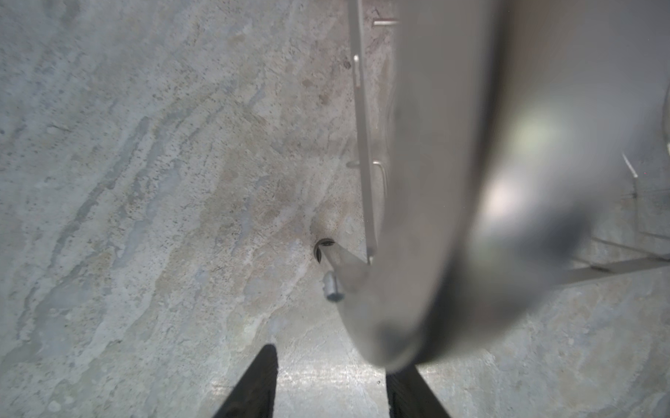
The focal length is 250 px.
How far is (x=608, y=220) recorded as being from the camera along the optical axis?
202mm

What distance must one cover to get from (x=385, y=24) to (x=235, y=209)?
150 millimetres

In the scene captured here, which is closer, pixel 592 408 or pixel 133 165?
pixel 133 165

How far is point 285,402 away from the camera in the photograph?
0.157m

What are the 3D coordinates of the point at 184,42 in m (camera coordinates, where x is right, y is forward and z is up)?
(-0.088, 0.146, 0.091)

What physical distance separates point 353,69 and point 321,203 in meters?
0.085

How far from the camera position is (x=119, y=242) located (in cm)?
14.0

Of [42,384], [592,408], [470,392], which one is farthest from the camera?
[592,408]

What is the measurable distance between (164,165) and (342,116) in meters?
0.111

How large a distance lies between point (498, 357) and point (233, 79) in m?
0.259

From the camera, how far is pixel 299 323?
0.520ft

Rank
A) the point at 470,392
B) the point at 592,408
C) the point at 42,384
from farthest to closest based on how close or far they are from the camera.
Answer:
the point at 592,408 > the point at 470,392 > the point at 42,384

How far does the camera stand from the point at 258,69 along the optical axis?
0.503 feet

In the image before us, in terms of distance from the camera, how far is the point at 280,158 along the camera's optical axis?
156 mm

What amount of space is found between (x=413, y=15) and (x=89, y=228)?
234mm

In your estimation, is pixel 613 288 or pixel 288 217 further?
pixel 613 288

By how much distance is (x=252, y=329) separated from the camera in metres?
0.153

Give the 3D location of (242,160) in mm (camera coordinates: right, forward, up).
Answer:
(-57, 152, 28)

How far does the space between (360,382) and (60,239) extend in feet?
0.645

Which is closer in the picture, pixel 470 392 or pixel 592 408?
pixel 470 392

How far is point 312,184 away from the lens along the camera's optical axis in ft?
0.524

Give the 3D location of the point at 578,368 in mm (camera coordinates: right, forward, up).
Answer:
(196, 199, -120)

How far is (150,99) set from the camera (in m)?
0.143
